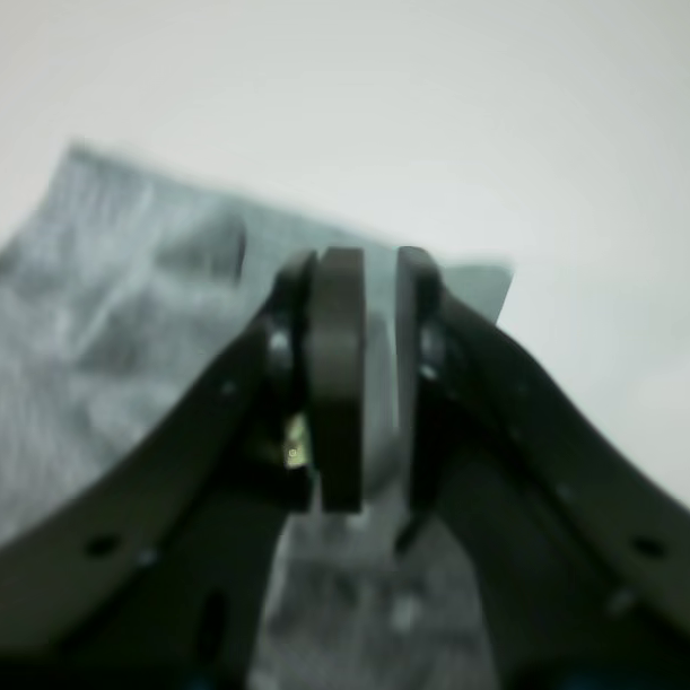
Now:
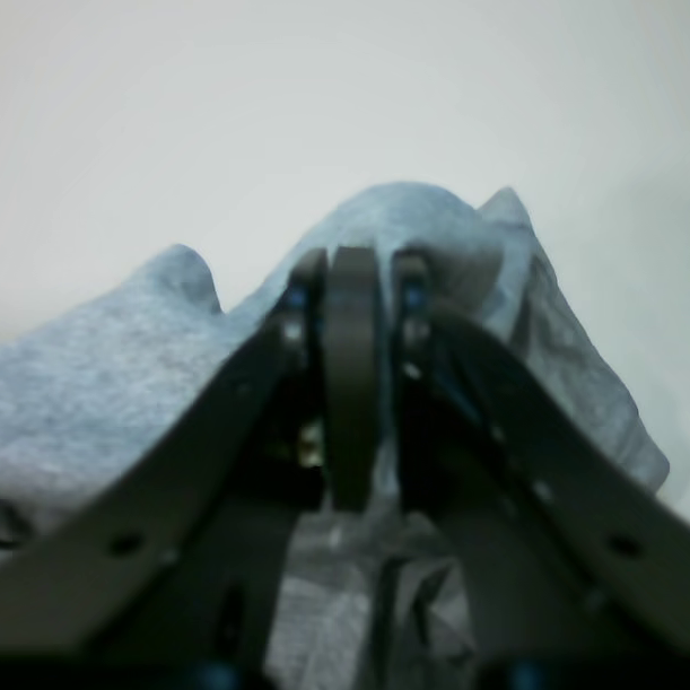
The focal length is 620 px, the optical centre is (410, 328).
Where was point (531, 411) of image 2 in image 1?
on the gripper
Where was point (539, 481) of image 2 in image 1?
on the gripper
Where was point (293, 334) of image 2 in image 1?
on the gripper
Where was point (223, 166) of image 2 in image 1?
hidden
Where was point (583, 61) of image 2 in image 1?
out of view
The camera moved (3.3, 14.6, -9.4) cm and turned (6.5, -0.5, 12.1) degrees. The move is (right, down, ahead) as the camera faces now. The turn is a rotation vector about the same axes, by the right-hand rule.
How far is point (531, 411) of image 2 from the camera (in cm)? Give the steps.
Match in image 1: it moves with the camera, so can't triangulate
Depth by eye ≈ 7.8 cm
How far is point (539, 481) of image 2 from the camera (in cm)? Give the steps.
Match in image 1: it moves with the camera, so can't triangulate
Depth by eye ≈ 6.5 cm
